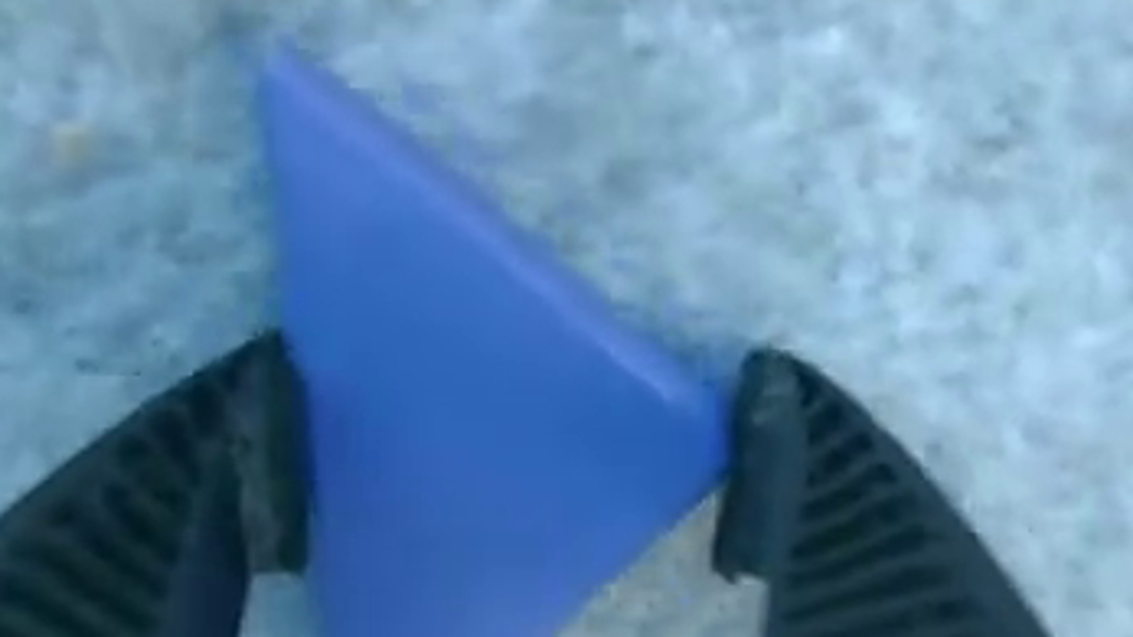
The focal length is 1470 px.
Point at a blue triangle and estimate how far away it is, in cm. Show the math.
Position in the image: (507, 442)
Opposite edges: (311, 435), (710, 389)
Apparent span = √((710 − 311)² + (435 − 389)²) = 402 px
Real span ≈ 3.1 cm
Distance from the camera = focal length × real span / apparent span = 1470 × 3.1 / 402 = 11.3 cm
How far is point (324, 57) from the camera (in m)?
0.12
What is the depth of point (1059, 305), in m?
0.12
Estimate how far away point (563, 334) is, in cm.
10.8
